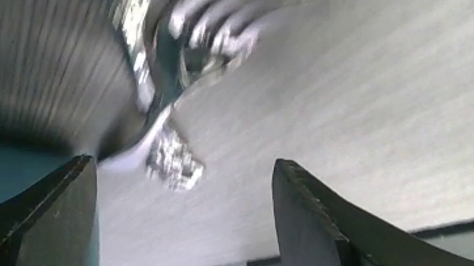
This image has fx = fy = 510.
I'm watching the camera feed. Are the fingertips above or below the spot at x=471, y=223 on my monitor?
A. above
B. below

A

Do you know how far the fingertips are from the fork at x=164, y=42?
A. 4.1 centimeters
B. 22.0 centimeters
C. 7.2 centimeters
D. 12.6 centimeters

A

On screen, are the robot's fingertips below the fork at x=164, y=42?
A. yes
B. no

A

